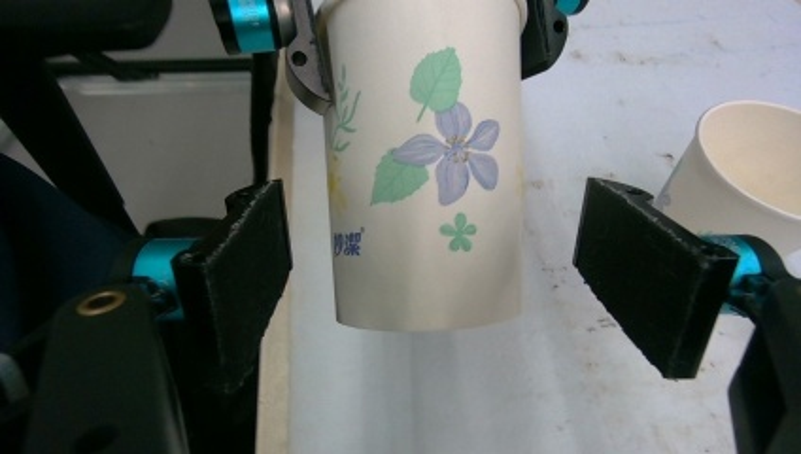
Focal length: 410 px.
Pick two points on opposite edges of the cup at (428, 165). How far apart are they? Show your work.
Real span ≈ 4.8 cm
Edges: (329, 165), (520, 165)
Span in pixels = 520 − 329 = 191 px
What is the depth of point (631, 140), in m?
0.293
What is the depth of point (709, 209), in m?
0.177
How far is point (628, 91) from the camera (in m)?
0.327
